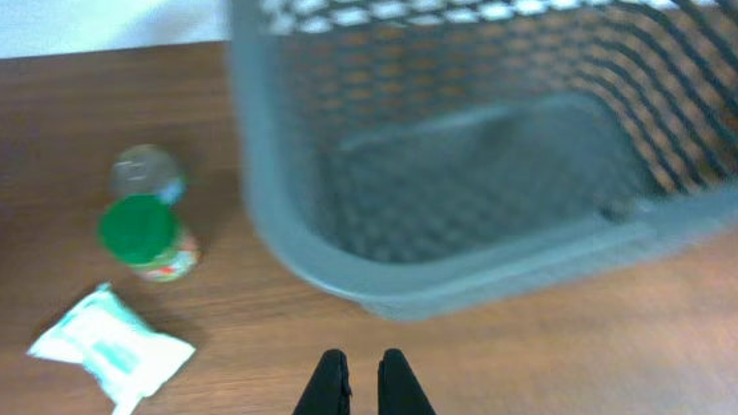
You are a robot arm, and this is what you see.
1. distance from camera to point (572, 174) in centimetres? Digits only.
49.5
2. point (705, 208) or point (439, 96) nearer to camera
point (705, 208)
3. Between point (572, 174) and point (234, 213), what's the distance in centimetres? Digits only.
39.8
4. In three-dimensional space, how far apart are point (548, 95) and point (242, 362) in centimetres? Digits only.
45.6
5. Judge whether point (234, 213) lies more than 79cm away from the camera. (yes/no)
no
